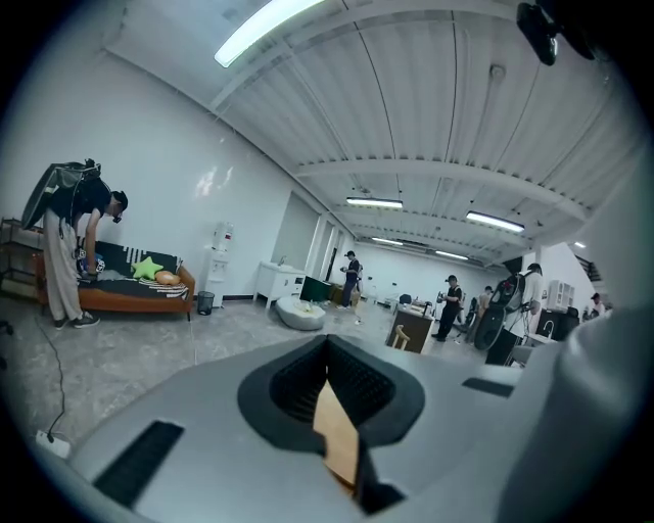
Q: The spot at pixel (x=383, y=280) closer than 2 metres to the lens?
A: no
Q: Need the closer of the spot at pixel (x=370, y=136) and the spot at pixel (x=234, y=182) to the camera.
A: the spot at pixel (x=370, y=136)
Q: What's the camera-distance offset of the spot at pixel (x=444, y=259) beyond the spot at pixel (x=305, y=151)?
A: 2.25 metres
